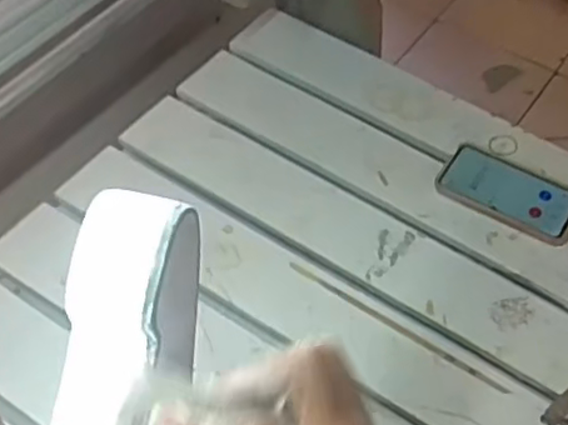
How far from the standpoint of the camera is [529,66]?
2.01 meters

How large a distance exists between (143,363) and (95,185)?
1.928 ft

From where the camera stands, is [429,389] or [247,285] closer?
[429,389]

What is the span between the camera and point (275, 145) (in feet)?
3.01

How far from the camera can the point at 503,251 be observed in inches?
31.28

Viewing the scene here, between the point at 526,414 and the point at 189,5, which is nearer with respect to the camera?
the point at 526,414

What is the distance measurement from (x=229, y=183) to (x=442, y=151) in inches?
9.98

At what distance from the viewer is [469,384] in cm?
69.5

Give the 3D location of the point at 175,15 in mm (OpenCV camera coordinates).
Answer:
(-168, -315, 1308)

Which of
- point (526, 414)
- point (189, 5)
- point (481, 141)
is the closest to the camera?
point (526, 414)

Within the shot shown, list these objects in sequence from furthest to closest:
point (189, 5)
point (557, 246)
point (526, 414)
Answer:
point (189, 5) → point (557, 246) → point (526, 414)

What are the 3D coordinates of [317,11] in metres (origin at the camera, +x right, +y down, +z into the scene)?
(0.050, -0.259, 1.017)

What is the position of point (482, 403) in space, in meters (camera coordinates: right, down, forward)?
(0.194, 0.186, 0.682)

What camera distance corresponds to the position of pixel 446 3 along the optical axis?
230.9cm

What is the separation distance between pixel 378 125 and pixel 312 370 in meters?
0.62

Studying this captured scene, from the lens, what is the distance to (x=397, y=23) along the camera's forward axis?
221.1 cm

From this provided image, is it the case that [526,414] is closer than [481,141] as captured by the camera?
Yes

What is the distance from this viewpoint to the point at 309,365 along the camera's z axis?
317 mm

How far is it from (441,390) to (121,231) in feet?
1.48

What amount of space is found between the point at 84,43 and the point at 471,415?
561 millimetres

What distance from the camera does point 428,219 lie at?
2.727ft

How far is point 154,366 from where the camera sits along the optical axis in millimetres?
347

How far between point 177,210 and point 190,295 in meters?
0.05
